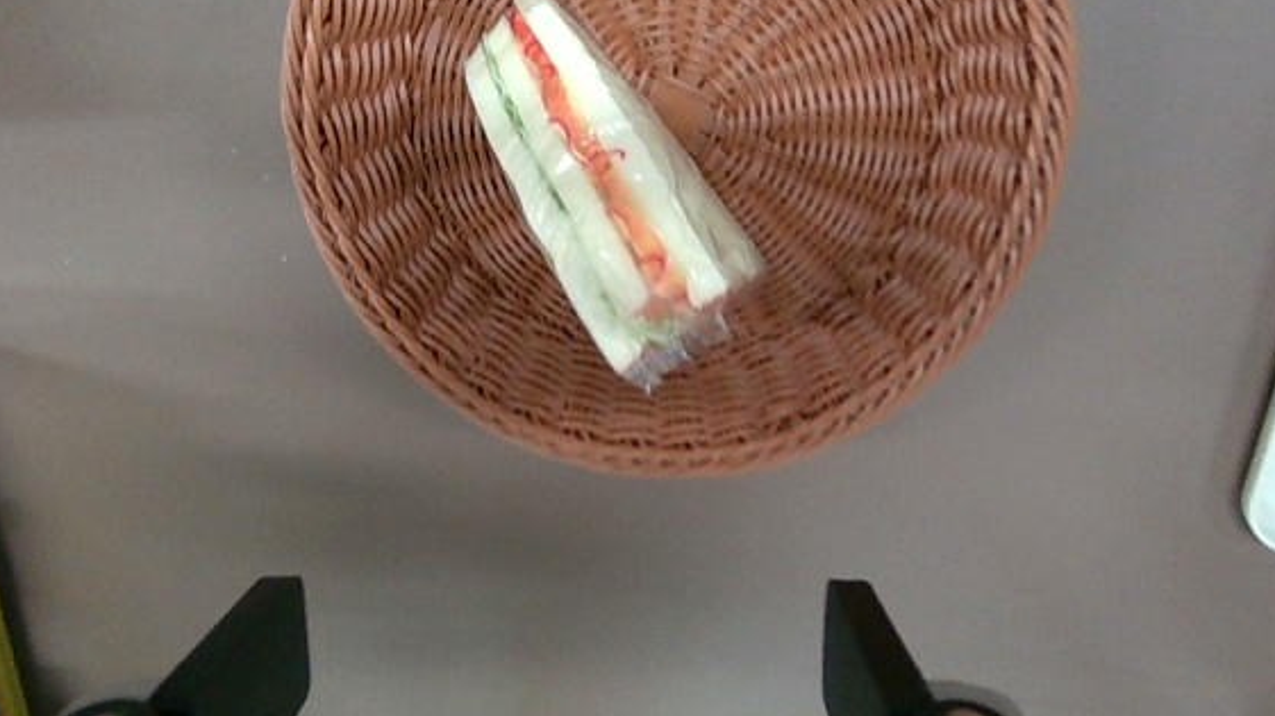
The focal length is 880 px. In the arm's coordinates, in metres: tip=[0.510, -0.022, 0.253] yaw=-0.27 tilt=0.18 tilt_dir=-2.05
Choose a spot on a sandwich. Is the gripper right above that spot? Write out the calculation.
Sandwich: at (610, 182)
Going straight down, the gripper lands at: (611, 340)
Gap right in the image ≈ -0.001 m
Gap up in the image ≈ 0.044 m
Image right, in the arm's axes = (cos(yaw), sin(yaw)) = (cos(-0.27), sin(-0.27)) = (0.964, -0.267)
Image up, in the arm's axes = (-sin(yaw), cos(yaw)) = (0.267, 0.964)
Move = gap right * image right + gap up * image up = -0.001 * (0.964, -0.267) + 0.044 * (0.267, 0.964) = (0.011, 0.043) m
Target = tip + move = (0.510, -0.022) + (0.011, 0.043) = (0.521, 0.021) m
Length of the move = sqrt(0.011^2 + 0.043^2) = 0.044 m
Lined up (within 0.02 m)? 0.044 >= 0.02, so no
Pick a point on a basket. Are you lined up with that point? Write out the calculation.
Basket: at (942, 26)
Going straight down, the gripper lands at: (611, 340)
Gap right in the image ≈ 0.127 m
Gap up in the image ≈ 0.091 m
Image right, in the arm's axes = (cos(yaw), sin(yaw)) = (cos(-0.27), sin(-0.27)) = (0.964, -0.267)
Image up, in the arm's axes = (-sin(yaw), cos(yaw)) = (0.267, 0.964)
Move = gap right * image right + gap up * image up = 0.127 * (0.964, -0.267) + 0.091 * (0.267, 0.964) = (0.147, 0.054) m
Target = tip + move = (0.510, -0.022) + (0.147, 0.054) = (0.657, 0.032) m
Length of the move = sqrt(0.147^2 + 0.054^2) = 0.157 m
Lined up (within 0.02 m)? 0.157 >= 0.02, so no
